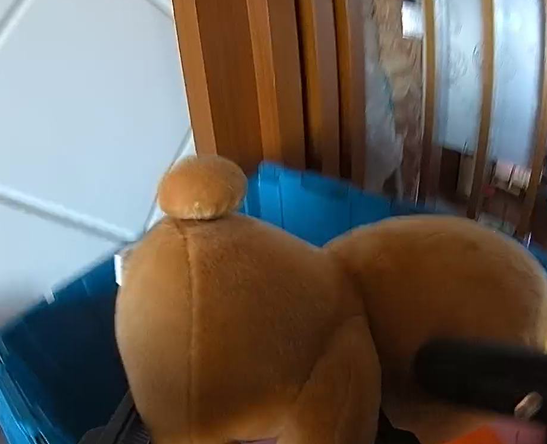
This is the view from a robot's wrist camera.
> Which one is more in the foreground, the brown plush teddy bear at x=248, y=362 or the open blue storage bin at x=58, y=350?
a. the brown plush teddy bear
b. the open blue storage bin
a. the brown plush teddy bear
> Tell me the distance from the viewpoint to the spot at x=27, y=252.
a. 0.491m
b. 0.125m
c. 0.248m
a. 0.491m
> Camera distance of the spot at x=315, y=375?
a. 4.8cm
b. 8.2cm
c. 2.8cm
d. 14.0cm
b. 8.2cm
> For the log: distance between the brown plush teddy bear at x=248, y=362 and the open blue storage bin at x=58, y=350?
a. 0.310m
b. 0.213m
a. 0.310m
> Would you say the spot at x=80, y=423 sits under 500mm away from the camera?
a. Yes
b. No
a. Yes
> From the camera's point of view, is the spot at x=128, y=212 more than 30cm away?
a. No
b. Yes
b. Yes
